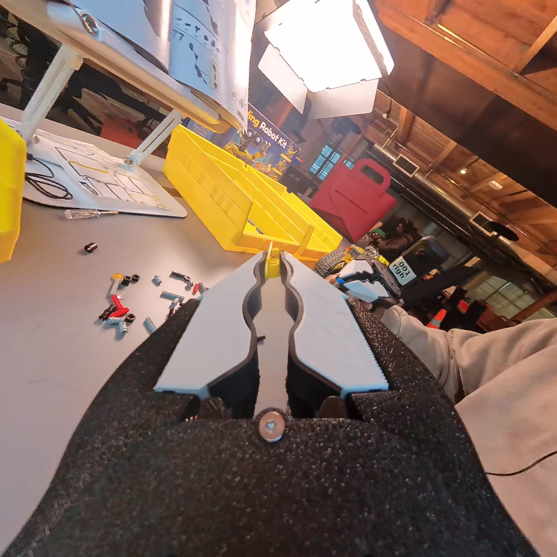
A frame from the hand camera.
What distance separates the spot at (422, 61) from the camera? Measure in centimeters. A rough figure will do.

It's 316 centimeters away.

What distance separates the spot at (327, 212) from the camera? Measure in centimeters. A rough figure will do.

It's 114 centimeters away.

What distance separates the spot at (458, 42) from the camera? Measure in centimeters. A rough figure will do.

It's 296 centimeters away.

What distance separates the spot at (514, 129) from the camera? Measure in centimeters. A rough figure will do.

It's 294 centimeters away.

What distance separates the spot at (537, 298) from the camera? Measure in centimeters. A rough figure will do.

It's 494 centimeters away.

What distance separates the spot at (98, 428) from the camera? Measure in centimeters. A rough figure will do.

It's 5 centimeters away.

